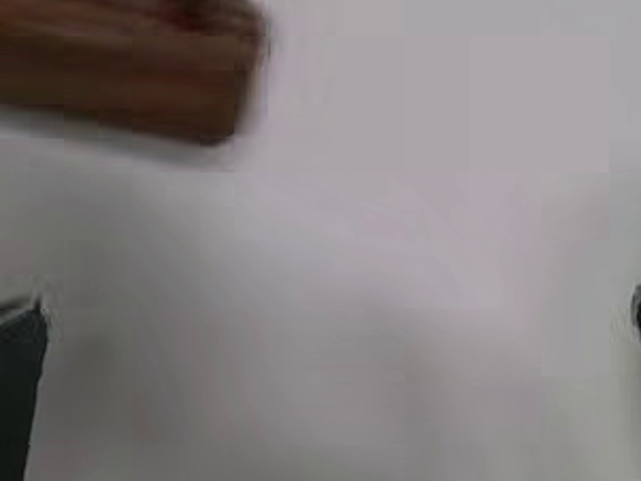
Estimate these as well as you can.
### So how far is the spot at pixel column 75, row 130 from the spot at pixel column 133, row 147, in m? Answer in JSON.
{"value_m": 0.012}

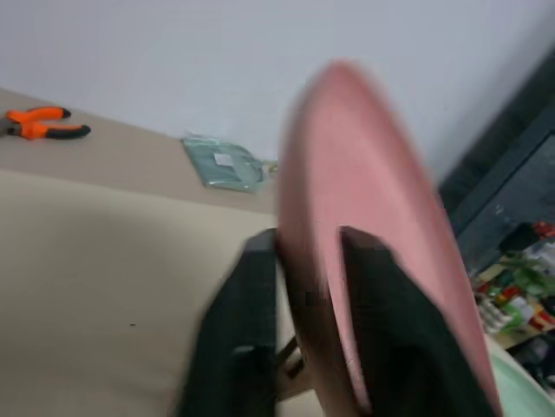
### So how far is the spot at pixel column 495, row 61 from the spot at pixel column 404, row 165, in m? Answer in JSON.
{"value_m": 0.865}

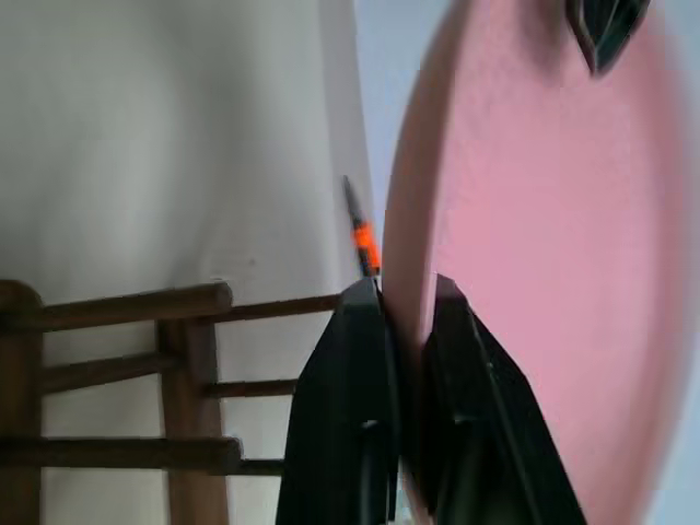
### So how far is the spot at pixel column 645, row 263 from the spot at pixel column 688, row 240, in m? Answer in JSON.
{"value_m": 0.023}

